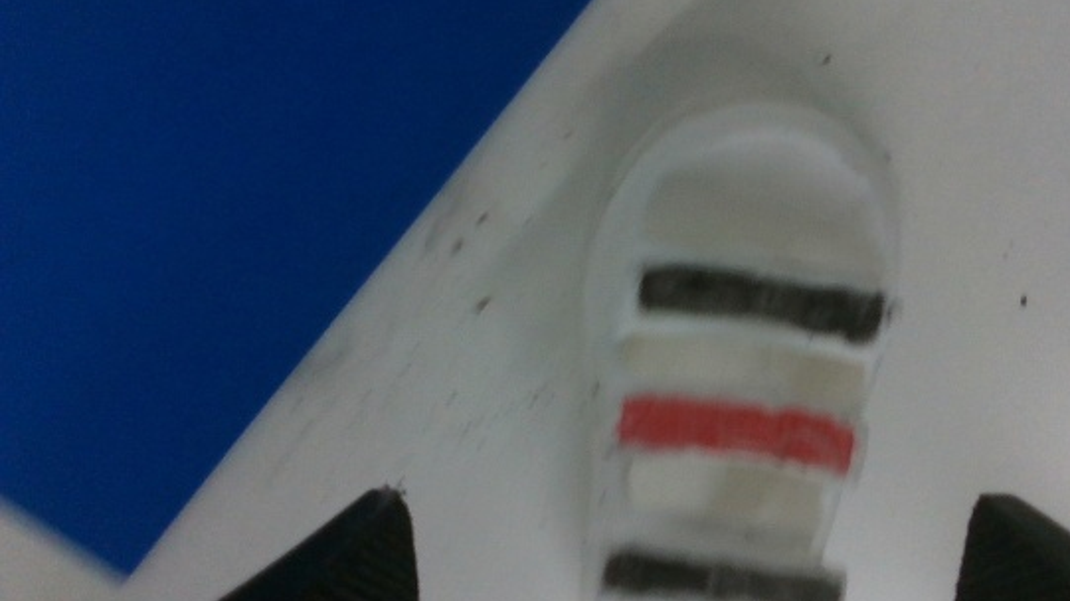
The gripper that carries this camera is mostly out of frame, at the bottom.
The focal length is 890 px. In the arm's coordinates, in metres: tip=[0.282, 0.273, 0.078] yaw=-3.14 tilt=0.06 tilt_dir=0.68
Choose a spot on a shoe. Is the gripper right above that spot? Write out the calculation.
Shoe: at (736, 404)
Going straight down, the gripper lands at: (683, 452)
Offset right in the picture ≈ 0.009 m
Offset up in the picture ≈ 0.007 m
Picture right, in the arm's axes = (cos(yaw), sin(yaw)) = (cos(-3.14), sin(-3.14)) = (-1.000, -0.002)
Picture up, in the arm's axes = (-sin(yaw), cos(yaw)) = (0.002, -1.000)
Move = offset right × picture right + offset up × picture up = 0.009 × (-1.000, -0.002) + 0.007 × (0.002, -1.000) = (-0.009, -0.007) m
New position = tip + move = (0.282, 0.273) + (-0.009, -0.007) = (0.273, 0.266) m
Distance to move = √((-0.009)² + (-0.007)²) = 0.011 m
Lined up (within 0.02 m)? 0.011 < 0.02, so yes
